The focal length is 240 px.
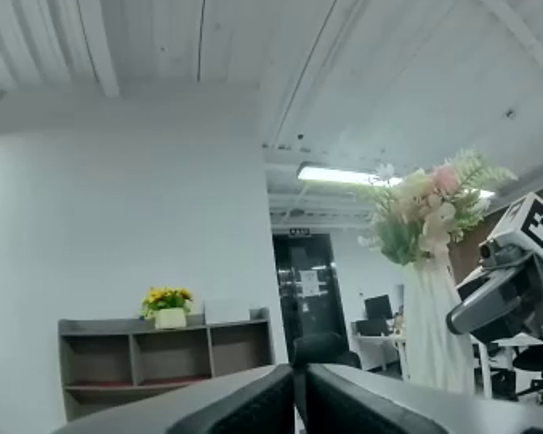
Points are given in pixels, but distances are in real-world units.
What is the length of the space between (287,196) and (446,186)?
283.8 centimetres

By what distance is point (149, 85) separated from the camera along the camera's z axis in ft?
4.767

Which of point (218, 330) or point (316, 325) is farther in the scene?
point (316, 325)

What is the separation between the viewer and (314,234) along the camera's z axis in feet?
13.439

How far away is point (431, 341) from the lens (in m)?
0.179

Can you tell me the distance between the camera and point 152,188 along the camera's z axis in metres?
1.157

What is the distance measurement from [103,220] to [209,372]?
821mm

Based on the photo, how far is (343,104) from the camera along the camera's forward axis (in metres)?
1.880

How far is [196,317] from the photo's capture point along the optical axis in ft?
3.106

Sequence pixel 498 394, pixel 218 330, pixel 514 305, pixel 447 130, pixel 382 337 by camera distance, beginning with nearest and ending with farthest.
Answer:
pixel 514 305, pixel 218 330, pixel 498 394, pixel 447 130, pixel 382 337

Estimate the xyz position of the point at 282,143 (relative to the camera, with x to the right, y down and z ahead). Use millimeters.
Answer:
(99, -706, 2290)

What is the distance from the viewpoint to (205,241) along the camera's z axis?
3.634 ft

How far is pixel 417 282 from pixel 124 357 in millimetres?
1071

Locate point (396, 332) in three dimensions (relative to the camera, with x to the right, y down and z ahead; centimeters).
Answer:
(153.0, 141.9, 252.1)

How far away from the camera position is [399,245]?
0.220 meters

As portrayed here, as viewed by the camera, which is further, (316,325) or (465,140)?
(316,325)

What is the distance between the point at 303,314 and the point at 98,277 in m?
3.098

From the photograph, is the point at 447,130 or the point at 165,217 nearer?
the point at 165,217

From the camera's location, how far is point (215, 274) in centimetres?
105.3

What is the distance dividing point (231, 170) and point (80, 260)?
0.842 m

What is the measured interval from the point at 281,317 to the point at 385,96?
1872 mm

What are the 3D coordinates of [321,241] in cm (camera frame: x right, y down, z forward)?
(85.0, 40.9, 406.9)

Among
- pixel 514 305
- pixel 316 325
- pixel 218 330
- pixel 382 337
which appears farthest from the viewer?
pixel 316 325
